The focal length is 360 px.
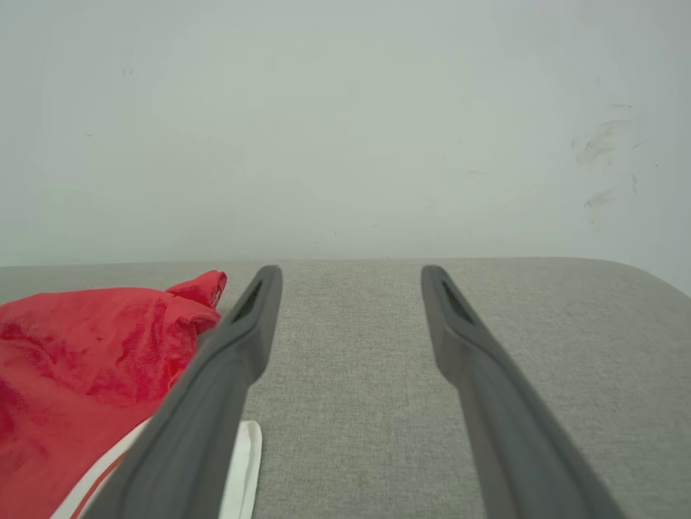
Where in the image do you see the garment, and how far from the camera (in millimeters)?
(31,360), 254 millimeters

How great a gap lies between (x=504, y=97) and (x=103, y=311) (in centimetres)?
57.2

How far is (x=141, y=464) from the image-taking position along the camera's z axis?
5.5 centimetres

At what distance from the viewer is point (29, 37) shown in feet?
1.74

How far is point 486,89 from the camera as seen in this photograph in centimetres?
51.7

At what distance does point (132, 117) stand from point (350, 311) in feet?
1.70

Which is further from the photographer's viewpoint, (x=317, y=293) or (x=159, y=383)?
(x=317, y=293)

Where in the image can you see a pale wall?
(348, 109)

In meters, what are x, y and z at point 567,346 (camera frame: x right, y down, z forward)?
(0.187, 0.073, 0.292)

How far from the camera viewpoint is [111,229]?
0.67 m

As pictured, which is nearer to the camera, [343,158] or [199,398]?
[199,398]

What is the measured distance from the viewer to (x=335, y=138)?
56.6cm

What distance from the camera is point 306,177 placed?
0.60 meters

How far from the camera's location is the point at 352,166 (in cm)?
58.3

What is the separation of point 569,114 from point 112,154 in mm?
759

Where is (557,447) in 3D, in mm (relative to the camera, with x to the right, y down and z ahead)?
(35, 32, 58)

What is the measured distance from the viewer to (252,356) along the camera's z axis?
0.270 feet

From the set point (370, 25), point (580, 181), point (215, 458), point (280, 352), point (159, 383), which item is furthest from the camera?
point (580, 181)

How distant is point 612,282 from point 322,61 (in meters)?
0.48
